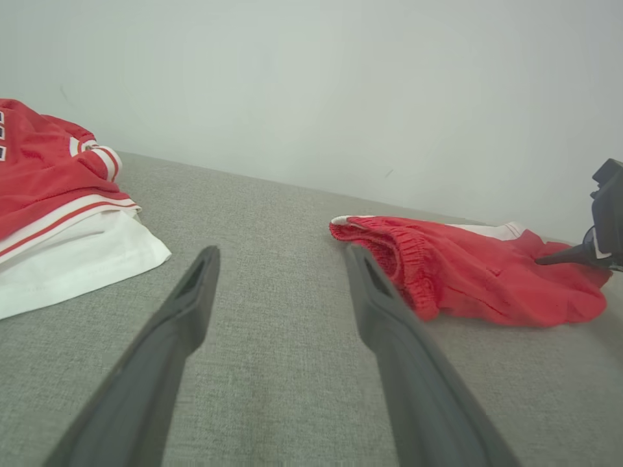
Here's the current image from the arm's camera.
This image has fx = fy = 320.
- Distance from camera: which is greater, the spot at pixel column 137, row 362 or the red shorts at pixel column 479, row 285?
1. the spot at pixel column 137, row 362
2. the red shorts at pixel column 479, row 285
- 2
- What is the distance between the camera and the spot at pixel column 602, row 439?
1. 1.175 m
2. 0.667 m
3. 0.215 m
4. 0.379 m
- 3
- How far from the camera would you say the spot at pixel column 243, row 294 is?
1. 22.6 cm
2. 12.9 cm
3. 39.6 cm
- 1
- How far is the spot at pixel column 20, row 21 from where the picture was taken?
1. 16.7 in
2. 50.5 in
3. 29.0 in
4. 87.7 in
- 1
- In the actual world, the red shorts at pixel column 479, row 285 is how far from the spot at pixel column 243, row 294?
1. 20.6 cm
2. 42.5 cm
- 1
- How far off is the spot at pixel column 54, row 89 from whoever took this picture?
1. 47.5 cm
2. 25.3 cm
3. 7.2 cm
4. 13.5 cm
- 1
